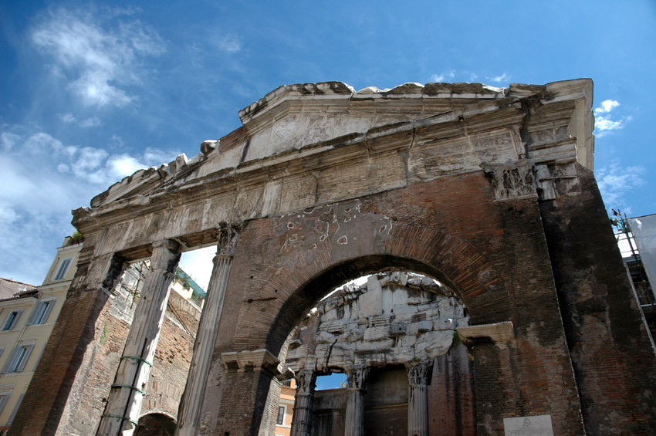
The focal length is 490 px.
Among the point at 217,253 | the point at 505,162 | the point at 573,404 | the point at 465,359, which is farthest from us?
the point at 465,359

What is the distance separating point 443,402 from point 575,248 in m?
10.4

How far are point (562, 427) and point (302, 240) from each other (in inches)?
200

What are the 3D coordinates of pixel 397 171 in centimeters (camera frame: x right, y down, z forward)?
(127, -84, 897)

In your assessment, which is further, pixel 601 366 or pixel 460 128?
pixel 460 128

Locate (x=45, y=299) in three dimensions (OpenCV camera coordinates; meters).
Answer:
(-9.79, 2.84, 17.08)

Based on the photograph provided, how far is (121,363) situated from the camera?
912cm

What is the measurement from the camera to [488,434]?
5855 millimetres

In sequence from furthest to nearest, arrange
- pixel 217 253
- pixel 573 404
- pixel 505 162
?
pixel 217 253 > pixel 505 162 > pixel 573 404

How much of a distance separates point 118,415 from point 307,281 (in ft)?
13.2

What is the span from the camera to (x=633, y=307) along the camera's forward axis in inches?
242

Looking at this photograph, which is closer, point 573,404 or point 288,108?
point 573,404

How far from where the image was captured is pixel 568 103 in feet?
26.7

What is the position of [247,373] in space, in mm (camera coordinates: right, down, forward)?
(-1303, 2519, 7953)

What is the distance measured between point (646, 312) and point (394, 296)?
9110 mm

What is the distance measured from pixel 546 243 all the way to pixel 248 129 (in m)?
7.24

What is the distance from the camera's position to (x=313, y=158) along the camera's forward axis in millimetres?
9828

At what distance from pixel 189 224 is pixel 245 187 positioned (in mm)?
1479

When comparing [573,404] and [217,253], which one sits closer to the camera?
[573,404]

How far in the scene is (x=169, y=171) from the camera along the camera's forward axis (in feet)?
39.6

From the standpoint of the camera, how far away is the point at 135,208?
38.4ft

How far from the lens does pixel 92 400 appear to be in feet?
32.8

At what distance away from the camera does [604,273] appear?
6.60 m
